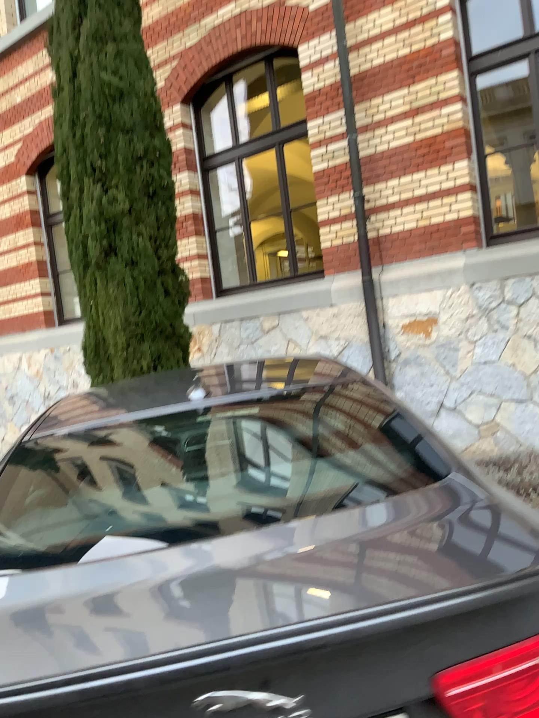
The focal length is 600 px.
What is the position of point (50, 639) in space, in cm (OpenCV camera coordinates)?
(-36, 47, 98)

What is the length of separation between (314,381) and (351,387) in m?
0.11

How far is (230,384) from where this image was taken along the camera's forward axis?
189 cm

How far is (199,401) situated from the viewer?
6.11ft

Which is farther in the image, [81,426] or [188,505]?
[81,426]

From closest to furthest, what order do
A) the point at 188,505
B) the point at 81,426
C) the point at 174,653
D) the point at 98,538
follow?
the point at 174,653
the point at 98,538
the point at 188,505
the point at 81,426

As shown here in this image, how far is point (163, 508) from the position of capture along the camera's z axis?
1427 millimetres

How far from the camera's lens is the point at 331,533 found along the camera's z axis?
47.1 inches

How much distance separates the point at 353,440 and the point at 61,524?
810 millimetres

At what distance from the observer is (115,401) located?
1980 millimetres

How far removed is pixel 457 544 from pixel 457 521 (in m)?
0.11

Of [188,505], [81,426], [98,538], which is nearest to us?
[98,538]

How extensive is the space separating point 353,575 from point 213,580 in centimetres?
25

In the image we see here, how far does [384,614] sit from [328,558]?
0.64 ft

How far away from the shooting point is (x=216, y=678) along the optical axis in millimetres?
852

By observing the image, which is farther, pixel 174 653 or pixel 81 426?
pixel 81 426

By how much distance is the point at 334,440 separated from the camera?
173cm

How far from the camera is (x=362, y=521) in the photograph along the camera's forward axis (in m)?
1.25

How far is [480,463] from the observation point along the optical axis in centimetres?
432

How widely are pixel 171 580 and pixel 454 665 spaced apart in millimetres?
505

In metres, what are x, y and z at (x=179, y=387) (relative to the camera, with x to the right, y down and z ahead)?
(-0.29, 0.12, 1.97)

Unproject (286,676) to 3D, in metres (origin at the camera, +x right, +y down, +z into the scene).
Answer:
(0.03, 0.48, 0.88)
